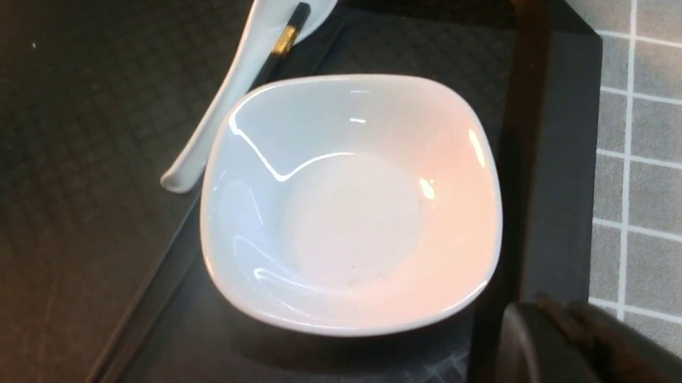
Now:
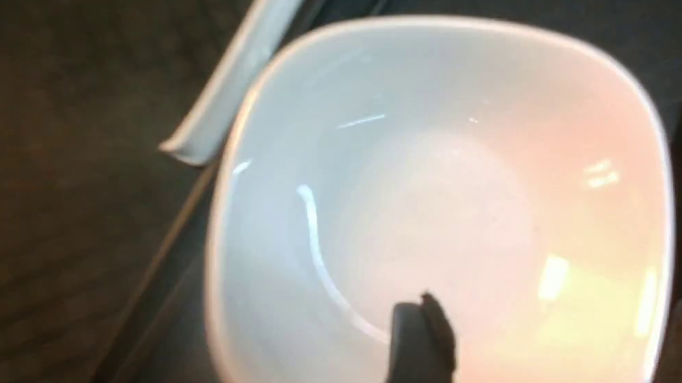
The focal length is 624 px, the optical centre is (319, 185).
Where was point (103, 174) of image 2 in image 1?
[116, 207]
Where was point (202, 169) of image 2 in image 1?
[187, 195]
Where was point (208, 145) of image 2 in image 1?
[191, 177]
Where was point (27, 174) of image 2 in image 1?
[58, 214]
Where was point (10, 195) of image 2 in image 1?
[45, 229]
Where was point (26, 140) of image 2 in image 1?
[58, 193]
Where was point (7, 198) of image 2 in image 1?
[43, 231]
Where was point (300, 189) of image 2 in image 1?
[259, 190]
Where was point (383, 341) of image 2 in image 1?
[327, 284]
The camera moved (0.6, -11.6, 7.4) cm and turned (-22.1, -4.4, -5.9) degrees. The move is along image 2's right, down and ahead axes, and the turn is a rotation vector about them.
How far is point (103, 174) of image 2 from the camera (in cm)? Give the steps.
In image 1: (116, 207)
Lens distortion: small
Without the rotation = (116, 207) rotated by (22.1, 4.4, 5.9) degrees = (168, -61)
Shift in y = -61 - 174 = -235 px
Pixels from centre = -61 - 185 = -246 px
Depth = (focal length * move down - pixels from centre * move ahead) / shift = (624 * (-11.6) - (-246) * 7.4) / (-235) = (-7238.4 - (-1820.4)) / (-235) = -5418 / (-235) = 23.1 cm
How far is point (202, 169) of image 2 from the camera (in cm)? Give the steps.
In image 1: (187, 195)
Lens distortion: small
Without the rotation = (187, 195) rotated by (22.1, 4.4, 5.9) degrees = (242, -67)
Shift in y = -67 - 169 = -236 px
Pixels from centre = -67 - 185 = -252 px
Depth = (focal length * move down - pixels from centre * move ahead) / shift = (624 * (-11.6) - (-252) * 7.4) / (-236) = (-7238.4 - (-1864.8)) / (-236) = -5373.6 / (-236) = 22.8 cm
